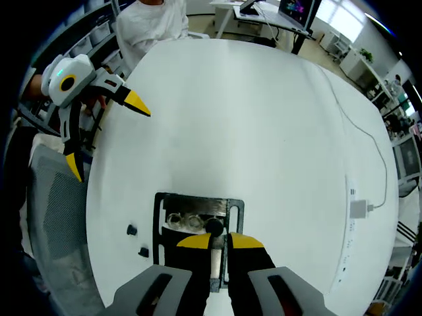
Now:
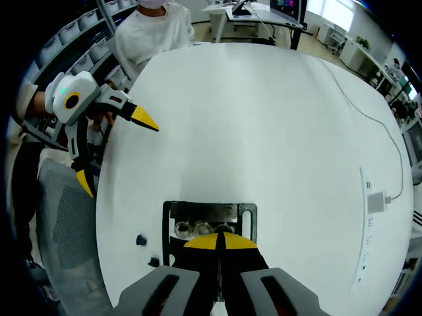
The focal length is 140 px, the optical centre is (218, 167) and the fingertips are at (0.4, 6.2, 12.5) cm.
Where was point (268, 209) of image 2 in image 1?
[254, 206]
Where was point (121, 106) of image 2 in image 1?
[115, 90]
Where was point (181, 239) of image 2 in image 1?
[173, 230]
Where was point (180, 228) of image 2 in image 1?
[172, 219]
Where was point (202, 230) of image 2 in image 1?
[192, 222]
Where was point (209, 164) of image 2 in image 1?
[200, 159]
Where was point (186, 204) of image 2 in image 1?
[178, 196]
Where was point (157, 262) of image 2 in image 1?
[147, 251]
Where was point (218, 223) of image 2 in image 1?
[208, 216]
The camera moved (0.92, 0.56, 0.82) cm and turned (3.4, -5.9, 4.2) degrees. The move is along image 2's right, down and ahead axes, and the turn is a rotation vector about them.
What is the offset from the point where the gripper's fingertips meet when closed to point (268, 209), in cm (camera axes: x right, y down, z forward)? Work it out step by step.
Match in image 1: (254, 206)
Lens distortion: small
Without the rotation = (254, 206) rotated by (-3.4, 5.9, -4.2) degrees = (274, 213)
Parallax in x = 274 − 268 = 6 px, too small to triangulate
Depth ≈ 18.6 cm
Right of the camera ≈ 7.2 cm
Down from the camera ≈ 6.0 cm
Offset = (right, down, depth) − fingertips = (7.2, 6.0, 18.6) − (0.4, 6.2, 12.5) = (6.8, -0.2, 6.1) cm
If I closed now, would that point be between the fingertips? no
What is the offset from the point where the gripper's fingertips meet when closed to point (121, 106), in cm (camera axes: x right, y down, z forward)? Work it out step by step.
Match in image 1: (115, 90)
Lens distortion: too large to triangulate
Depth ≈ 15.2 cm
Right of the camera ≈ -13.9 cm
Down from the camera ≈ -8.7 cm
Offset = (right, down, depth) − fingertips = (-13.9, -8.7, 15.2) − (0.4, 6.2, 12.5) = (-14.3, -14.9, 2.7) cm
If I closed now, would that point be between the fingertips? no
